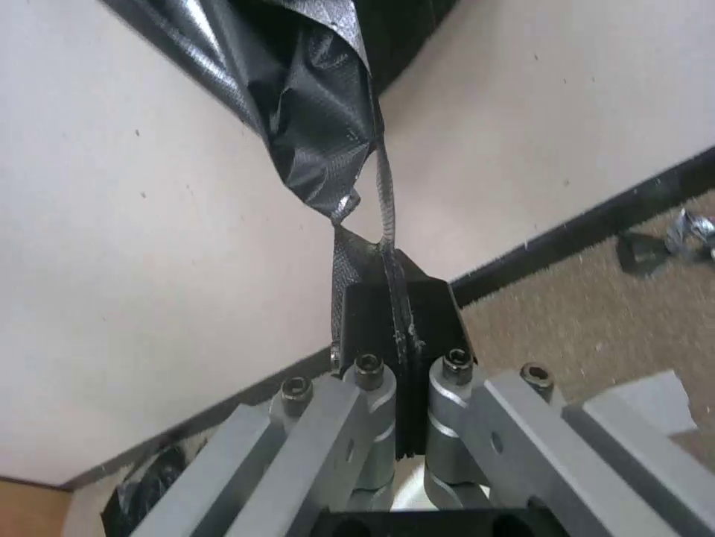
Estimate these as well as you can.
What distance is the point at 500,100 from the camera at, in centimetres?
about 38.0 cm
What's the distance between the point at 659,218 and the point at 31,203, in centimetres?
about 80.5 cm
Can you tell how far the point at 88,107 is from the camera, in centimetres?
about 36.1 cm
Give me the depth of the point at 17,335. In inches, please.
about 24.4 in
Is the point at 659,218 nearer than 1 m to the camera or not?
yes
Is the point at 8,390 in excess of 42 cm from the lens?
yes
